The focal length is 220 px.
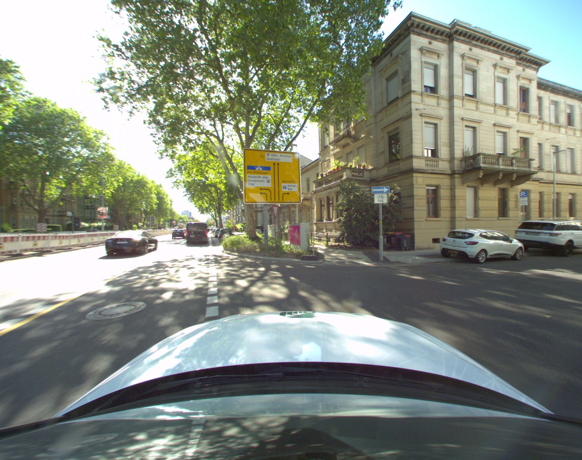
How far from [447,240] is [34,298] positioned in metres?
14.1

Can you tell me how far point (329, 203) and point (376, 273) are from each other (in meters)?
11.7

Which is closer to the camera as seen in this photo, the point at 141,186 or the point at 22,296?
the point at 22,296

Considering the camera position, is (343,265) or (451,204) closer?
(343,265)

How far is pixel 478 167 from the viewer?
12.9 metres

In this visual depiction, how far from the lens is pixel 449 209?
14042 millimetres

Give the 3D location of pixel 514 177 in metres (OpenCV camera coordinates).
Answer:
(14.20, -3.31, 13.84)

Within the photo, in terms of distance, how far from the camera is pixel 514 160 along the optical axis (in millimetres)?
13792

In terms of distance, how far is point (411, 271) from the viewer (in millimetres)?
7912

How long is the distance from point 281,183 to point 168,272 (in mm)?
7666

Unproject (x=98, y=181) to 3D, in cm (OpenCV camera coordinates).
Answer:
(-3318, -824, 3876)

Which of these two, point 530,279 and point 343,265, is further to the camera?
point 343,265

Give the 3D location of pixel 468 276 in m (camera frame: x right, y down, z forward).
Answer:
(5.56, 1.44, 6.89)

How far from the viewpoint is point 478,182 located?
1439cm

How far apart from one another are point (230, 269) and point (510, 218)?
19.0m

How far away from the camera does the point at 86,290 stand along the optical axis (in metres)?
5.52

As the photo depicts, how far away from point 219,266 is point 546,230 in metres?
16.3

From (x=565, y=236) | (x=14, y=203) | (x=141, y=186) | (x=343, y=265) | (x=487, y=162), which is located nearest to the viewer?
(x=343, y=265)

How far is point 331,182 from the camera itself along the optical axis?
58.4ft

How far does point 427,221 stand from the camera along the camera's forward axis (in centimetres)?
1358

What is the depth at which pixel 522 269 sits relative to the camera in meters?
7.85

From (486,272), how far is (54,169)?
145 feet

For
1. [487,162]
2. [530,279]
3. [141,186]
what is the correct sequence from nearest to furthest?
[530,279]
[487,162]
[141,186]
